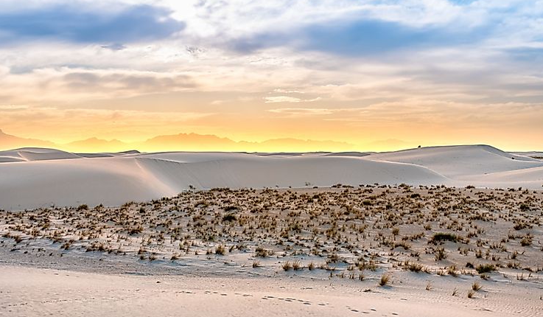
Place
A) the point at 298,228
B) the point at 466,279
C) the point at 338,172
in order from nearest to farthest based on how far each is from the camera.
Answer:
the point at 466,279 < the point at 298,228 < the point at 338,172

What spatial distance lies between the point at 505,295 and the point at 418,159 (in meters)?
66.7

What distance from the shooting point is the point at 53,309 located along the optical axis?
6758 mm

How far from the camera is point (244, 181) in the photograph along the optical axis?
45133 millimetres

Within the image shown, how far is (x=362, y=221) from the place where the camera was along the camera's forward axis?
19.6m

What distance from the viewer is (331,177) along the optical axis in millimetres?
47962

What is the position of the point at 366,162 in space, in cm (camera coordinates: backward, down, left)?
(-5363, 48, -1127)

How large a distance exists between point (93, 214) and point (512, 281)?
17713 mm

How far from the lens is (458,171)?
61715 millimetres

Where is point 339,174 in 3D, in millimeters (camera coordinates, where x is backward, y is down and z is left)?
(-48569, 1704, -7282)

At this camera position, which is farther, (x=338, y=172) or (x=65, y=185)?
(x=338, y=172)

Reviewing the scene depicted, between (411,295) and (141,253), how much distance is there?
716cm

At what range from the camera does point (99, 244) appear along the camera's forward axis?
44.4 ft

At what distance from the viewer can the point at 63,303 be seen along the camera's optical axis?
7.09 m

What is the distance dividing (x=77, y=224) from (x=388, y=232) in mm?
12210

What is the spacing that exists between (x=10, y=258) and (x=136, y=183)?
19912 mm

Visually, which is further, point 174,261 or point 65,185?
point 65,185

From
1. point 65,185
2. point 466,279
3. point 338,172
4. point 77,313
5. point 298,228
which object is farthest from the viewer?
point 338,172

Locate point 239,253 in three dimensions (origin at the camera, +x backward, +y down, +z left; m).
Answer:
(-12.94, 2.74, 0.93)

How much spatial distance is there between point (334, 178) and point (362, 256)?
115 ft

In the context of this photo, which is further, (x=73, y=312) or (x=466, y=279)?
(x=466, y=279)

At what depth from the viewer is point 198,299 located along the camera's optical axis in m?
7.72

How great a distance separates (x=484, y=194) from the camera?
1164 inches
